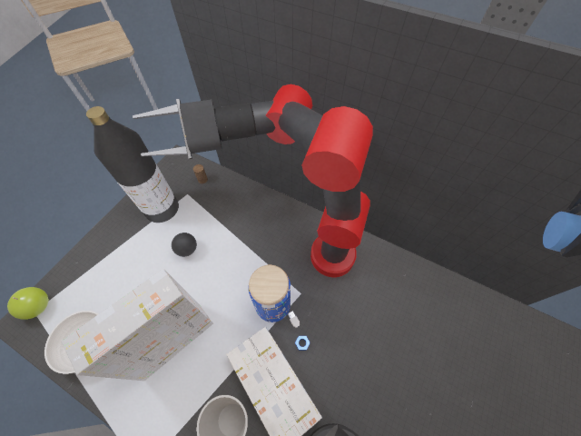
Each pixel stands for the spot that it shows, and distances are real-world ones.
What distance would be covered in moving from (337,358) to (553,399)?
1.351 feet

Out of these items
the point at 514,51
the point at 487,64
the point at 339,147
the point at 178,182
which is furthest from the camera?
the point at 178,182

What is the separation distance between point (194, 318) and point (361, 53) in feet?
1.920

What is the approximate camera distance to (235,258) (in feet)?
2.352

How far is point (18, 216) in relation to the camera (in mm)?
1741

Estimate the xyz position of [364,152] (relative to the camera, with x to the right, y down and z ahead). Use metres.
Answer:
(0.097, -0.086, 0.395)

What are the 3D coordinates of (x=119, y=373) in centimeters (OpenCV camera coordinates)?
(-27.7, 25.2, 48.7)

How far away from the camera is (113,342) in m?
0.420

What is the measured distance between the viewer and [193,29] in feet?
2.391

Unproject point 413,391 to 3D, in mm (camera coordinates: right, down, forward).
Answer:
(237, 333, 579)

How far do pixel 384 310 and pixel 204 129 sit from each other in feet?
1.723

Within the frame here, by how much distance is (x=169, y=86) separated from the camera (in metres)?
2.331

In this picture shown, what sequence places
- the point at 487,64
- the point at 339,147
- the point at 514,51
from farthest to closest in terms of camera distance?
1. the point at 487,64
2. the point at 514,51
3. the point at 339,147

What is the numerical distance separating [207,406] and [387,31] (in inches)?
27.45

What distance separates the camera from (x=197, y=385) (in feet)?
1.914

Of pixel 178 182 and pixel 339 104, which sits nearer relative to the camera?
pixel 339 104

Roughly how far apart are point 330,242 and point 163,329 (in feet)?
1.055

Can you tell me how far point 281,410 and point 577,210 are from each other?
0.518m

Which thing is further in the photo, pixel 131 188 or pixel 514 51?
pixel 131 188

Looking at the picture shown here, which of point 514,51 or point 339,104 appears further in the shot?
point 339,104

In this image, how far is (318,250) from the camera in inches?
27.17

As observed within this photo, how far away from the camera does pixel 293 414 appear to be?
1.731 ft

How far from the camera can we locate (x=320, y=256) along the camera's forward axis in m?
0.682
